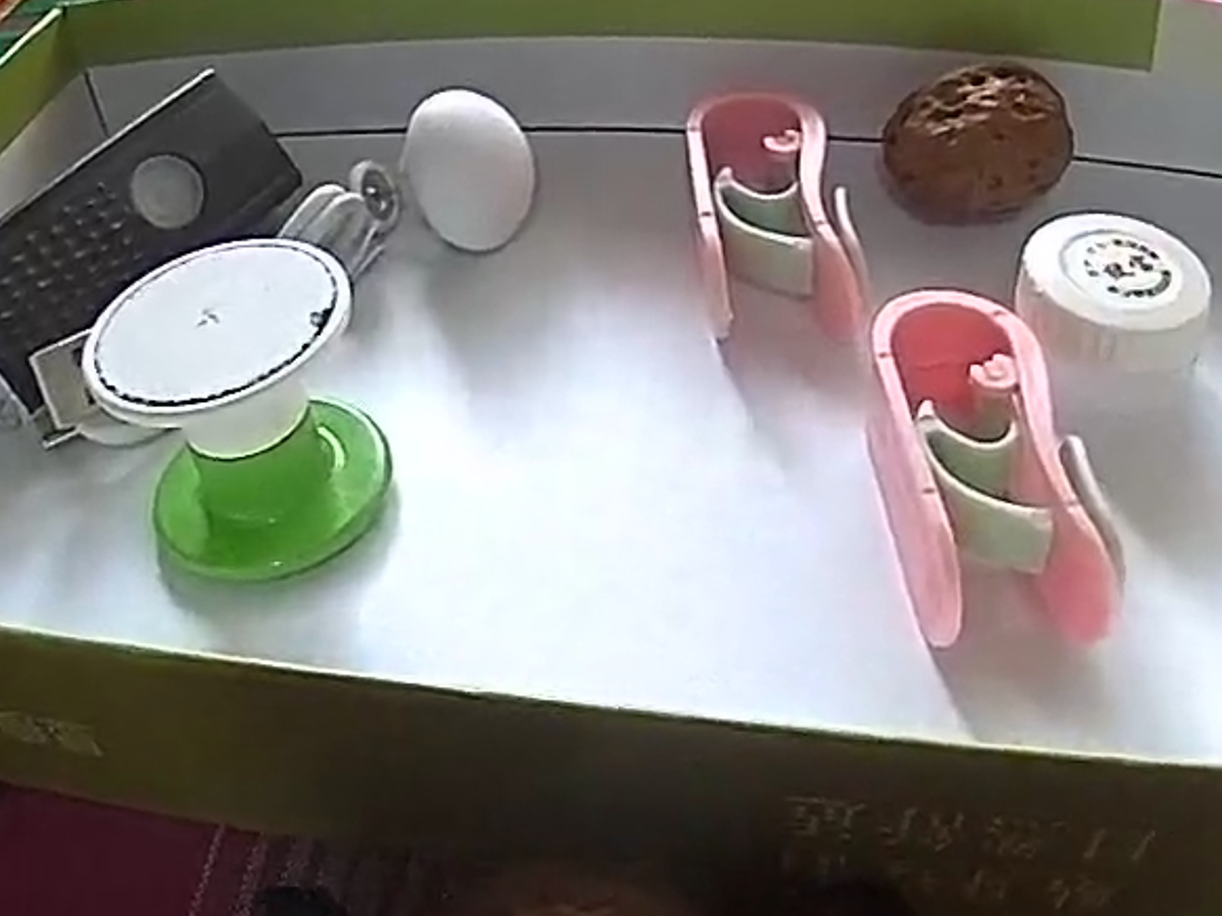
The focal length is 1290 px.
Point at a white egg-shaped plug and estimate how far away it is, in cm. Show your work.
Position in the image: (470, 170)
Opposite edges: (399, 171), (535, 171)
Apparent size = 535 − 399 = 136 px
Actual size ≈ 2.1 cm
Depth = focal length × actual size / apparent size = 1290 × 2.1 / 136 = 19.9 cm
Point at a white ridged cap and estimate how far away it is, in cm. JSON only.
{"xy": [1107, 292], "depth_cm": 15.5}
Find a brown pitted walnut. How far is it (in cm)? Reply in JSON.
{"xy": [977, 141], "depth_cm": 17.7}
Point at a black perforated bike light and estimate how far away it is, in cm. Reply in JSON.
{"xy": [84, 240], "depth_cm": 18.3}
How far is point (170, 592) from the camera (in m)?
0.165
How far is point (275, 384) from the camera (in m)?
0.141
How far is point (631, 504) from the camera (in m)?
0.166
